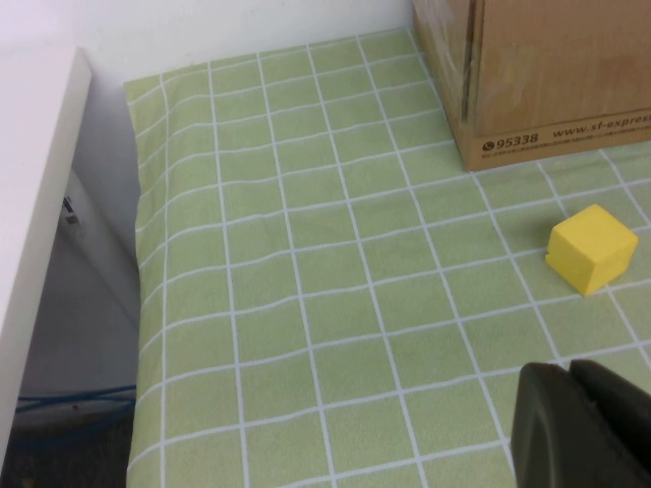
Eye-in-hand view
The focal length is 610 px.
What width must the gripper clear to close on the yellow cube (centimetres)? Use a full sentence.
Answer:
Edge to edge, the yellow cube spans 5.3 centimetres.
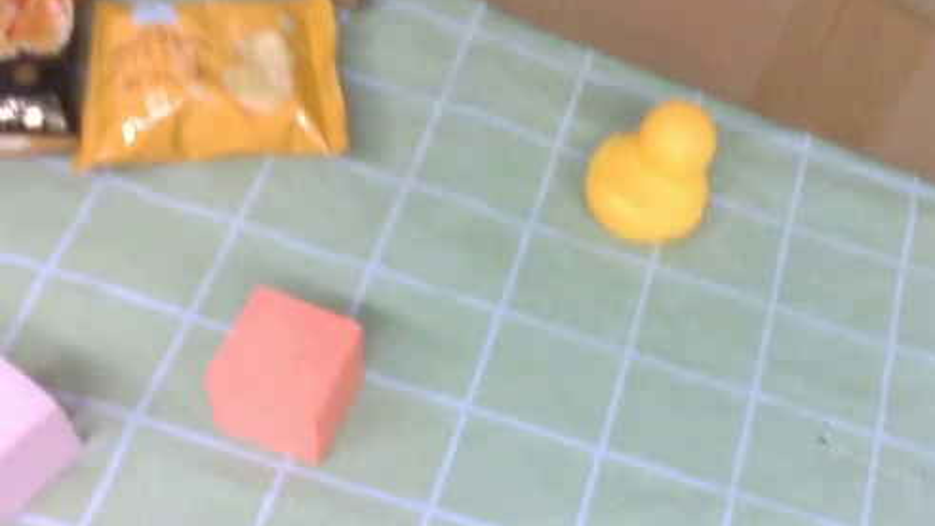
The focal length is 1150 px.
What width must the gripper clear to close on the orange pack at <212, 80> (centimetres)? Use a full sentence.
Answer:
Edge to edge, the orange pack at <212, 80> spans 5.8 centimetres.
